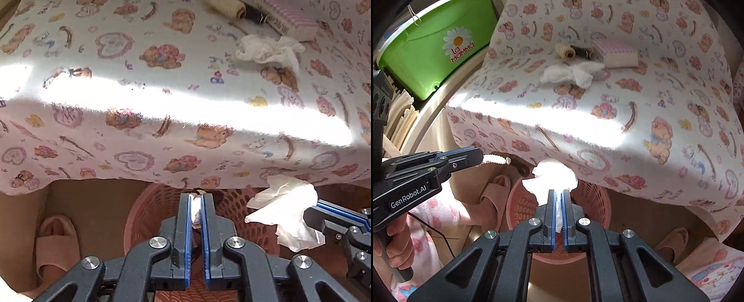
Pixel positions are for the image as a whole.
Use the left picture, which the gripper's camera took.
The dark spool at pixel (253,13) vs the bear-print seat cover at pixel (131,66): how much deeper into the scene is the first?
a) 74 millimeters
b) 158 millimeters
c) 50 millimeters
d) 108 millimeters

c)

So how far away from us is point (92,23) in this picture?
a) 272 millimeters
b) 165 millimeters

b)

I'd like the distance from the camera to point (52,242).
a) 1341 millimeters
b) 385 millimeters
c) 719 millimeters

b)

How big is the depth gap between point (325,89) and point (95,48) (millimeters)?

26 millimeters

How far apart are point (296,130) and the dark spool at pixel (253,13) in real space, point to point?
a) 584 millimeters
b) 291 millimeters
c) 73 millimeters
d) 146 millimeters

d)

